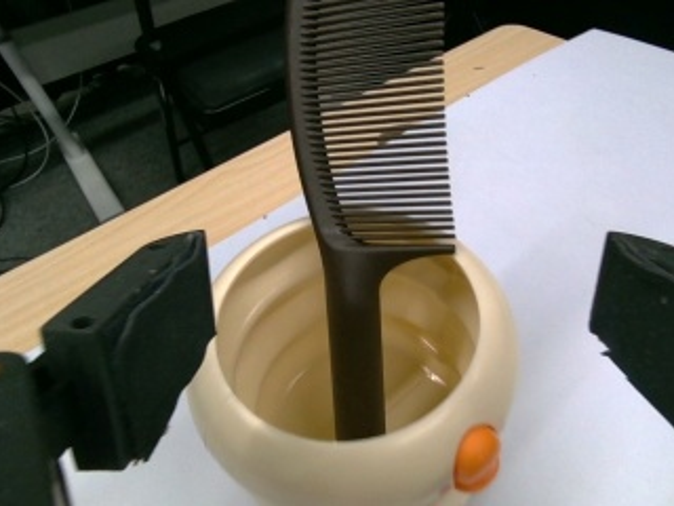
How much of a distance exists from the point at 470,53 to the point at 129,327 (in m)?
0.485

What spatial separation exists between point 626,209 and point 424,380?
18.6cm

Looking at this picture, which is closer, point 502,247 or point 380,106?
point 380,106

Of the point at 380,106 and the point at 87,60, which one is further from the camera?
the point at 87,60

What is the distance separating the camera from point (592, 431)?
7.67 inches

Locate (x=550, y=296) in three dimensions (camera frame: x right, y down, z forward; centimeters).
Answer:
(11.8, 2.4, 24.3)

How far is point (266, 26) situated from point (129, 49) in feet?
2.018

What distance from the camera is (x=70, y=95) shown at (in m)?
1.687

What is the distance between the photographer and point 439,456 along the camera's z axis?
0.363ft

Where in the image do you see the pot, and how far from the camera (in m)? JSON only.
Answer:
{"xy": [357, 469], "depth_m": 0.111}

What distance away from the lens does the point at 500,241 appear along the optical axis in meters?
0.272

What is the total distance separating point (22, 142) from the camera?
161.0 centimetres

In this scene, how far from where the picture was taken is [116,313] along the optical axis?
70mm

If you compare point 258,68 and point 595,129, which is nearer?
point 595,129

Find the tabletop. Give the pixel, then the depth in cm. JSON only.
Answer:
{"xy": [664, 138], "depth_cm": 32.2}

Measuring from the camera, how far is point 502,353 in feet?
0.407

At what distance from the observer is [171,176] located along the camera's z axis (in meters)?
1.442

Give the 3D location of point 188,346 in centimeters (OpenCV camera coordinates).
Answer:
(-2.7, 1.7, 8.7)

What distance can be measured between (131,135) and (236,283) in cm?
165.2
